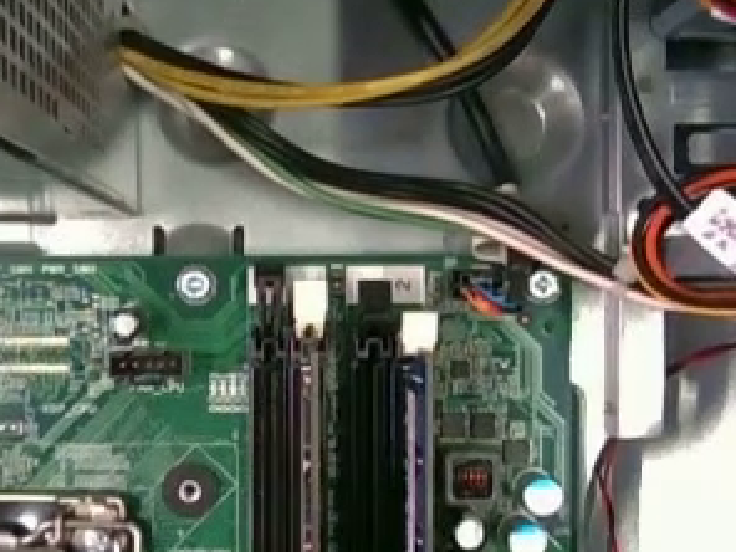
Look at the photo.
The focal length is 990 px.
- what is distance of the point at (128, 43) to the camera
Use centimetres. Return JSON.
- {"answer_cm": 19.2}
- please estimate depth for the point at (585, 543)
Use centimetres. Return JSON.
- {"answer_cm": 21.8}
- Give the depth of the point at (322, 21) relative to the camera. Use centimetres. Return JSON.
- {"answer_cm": 21.8}
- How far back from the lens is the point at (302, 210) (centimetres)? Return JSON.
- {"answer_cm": 21.5}
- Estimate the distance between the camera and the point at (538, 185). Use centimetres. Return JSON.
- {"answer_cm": 22.1}
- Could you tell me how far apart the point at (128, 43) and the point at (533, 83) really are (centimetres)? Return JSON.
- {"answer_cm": 8.9}
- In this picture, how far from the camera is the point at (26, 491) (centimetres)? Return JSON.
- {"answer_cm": 19.9}
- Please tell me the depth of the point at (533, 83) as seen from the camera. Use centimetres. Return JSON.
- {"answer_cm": 22.3}
